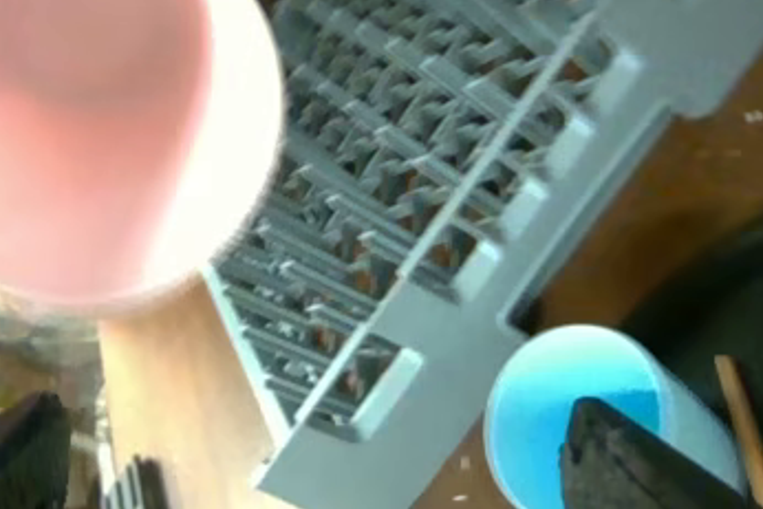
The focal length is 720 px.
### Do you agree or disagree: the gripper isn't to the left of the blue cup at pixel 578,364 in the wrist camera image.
Disagree

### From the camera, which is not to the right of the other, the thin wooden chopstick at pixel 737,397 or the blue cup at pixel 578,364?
The blue cup

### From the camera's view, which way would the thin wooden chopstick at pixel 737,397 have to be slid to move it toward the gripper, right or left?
Left

